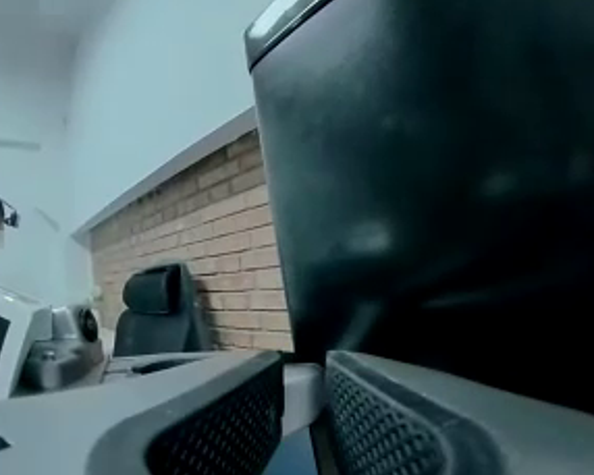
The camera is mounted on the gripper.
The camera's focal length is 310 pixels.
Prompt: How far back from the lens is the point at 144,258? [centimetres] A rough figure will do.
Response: 143 centimetres

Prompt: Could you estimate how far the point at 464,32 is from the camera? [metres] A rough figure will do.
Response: 0.10 metres

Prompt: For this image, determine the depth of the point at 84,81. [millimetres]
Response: 1791 millimetres

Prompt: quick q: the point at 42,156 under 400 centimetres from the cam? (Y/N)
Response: Y

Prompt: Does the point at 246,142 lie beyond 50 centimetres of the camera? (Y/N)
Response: Y

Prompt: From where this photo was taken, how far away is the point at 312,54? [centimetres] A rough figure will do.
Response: 14 centimetres

